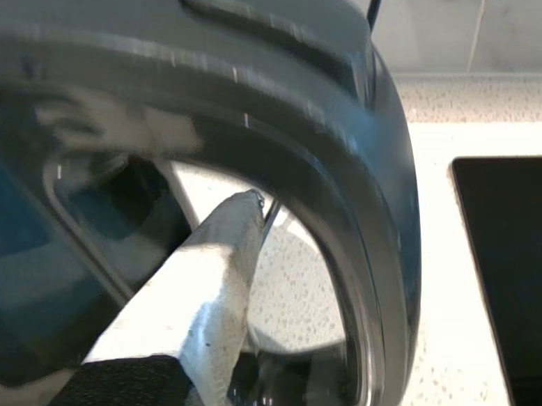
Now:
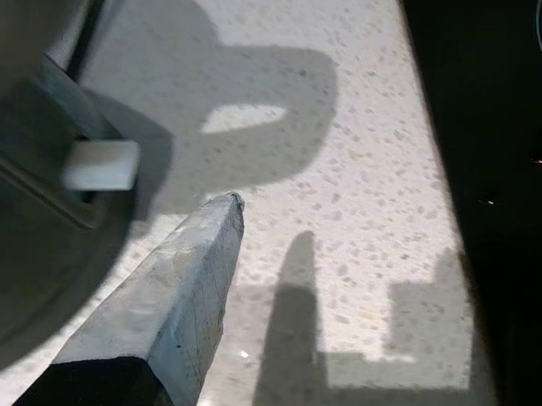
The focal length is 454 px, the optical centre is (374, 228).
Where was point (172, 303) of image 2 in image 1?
on the gripper
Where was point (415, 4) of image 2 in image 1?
[491, 277]
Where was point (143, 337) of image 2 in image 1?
on the gripper
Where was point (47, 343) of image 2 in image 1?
out of view
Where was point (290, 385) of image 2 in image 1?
out of view
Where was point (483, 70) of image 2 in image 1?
out of view
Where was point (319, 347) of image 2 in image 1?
out of view
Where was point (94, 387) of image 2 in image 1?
on the gripper
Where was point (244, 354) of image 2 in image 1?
out of view
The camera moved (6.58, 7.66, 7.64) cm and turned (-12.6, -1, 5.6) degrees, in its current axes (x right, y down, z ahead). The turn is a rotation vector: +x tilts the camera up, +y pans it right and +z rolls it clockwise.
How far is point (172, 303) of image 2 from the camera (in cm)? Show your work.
Match in image 1: it moves with the camera, so can't triangulate
Estimated depth ≈ 8.4 cm
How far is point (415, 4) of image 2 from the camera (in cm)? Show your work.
Match in image 1: (491, 277)
Lens distortion: small
Corrected for the turn = (491, 277) rotated by (12.6, 1, -5.6) degrees = (499, 165)
Parallax in y = 165 - 4 = 161 px
Pixels from centre = 165 - 228 = -63 px
Depth = (focal length · move down - pixels from centre · move ahead) / parallax = (454 · 7.66 - (-63) · 7.64) / 161 = (3477.64 - (-481.32)) / 161 = 3958.96 / 161 = 24.6 cm
